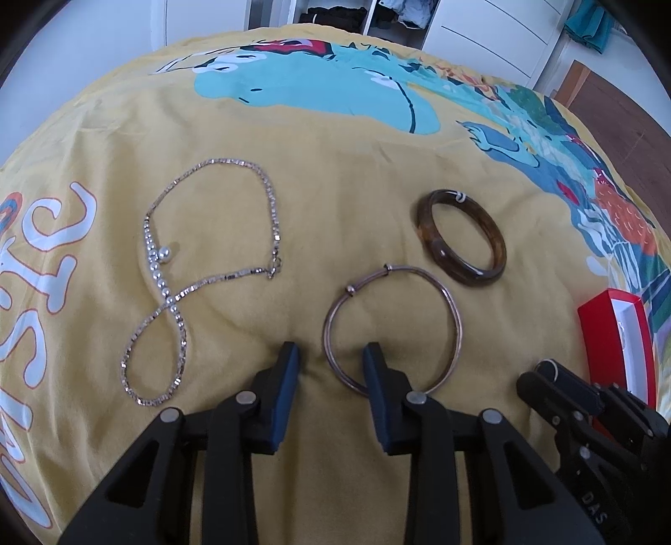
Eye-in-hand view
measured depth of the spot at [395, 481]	3.2 in
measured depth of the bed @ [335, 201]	5.7 in
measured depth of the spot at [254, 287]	4.4 in
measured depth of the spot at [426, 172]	7.0 in
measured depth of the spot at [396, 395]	3.2 in
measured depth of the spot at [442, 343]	4.6 in
